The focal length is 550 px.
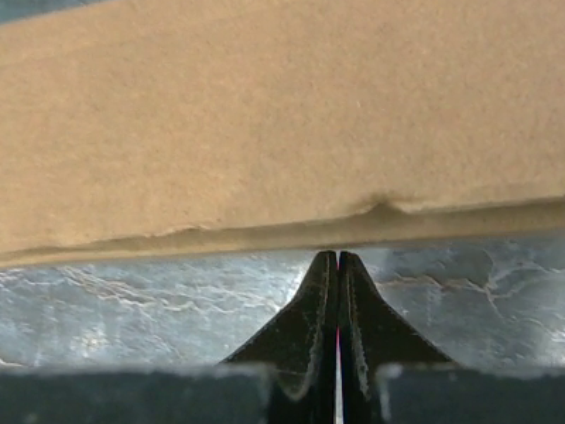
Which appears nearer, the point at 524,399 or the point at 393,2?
the point at 524,399

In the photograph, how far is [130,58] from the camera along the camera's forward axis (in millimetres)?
103

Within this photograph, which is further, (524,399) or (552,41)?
(552,41)

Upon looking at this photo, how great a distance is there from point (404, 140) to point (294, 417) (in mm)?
49

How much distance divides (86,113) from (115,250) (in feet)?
0.085

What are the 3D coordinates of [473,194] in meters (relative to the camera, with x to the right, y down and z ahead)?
(0.026, -0.002, 0.074)

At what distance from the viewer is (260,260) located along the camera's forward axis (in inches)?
7.61

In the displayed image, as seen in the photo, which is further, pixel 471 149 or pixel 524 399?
pixel 471 149

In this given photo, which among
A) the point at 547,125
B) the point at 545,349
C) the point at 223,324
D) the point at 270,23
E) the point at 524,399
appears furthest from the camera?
the point at 223,324

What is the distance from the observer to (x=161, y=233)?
0.090m

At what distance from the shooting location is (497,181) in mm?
73

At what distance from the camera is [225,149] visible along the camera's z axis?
9.0cm

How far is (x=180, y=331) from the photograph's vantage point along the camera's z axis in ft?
0.662

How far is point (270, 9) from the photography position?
0.095 meters

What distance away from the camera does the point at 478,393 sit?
3.2 cm

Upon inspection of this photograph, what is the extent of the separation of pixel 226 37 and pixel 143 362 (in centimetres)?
14.4

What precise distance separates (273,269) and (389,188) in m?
0.116

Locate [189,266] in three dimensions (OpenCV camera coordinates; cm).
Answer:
(-3.3, 1.9, 20.3)

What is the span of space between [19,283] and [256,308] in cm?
10.3

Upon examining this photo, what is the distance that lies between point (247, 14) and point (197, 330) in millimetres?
130

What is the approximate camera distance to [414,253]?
17.3 centimetres

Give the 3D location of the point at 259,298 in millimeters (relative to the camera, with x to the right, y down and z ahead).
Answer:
(-8, 30, 192)

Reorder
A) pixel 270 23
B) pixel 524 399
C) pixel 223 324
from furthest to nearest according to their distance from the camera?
pixel 223 324, pixel 270 23, pixel 524 399
